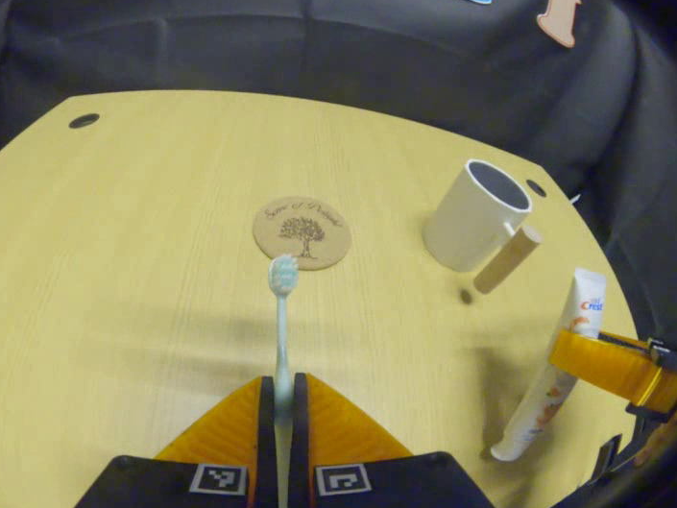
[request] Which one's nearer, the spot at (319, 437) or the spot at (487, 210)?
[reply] the spot at (319, 437)
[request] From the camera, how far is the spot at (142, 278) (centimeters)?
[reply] about 22.4 centimetres
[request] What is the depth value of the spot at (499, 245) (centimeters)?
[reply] about 29.0 centimetres
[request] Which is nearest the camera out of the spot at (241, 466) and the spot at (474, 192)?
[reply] the spot at (241, 466)
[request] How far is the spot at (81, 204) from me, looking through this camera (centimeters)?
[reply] about 25.1 centimetres
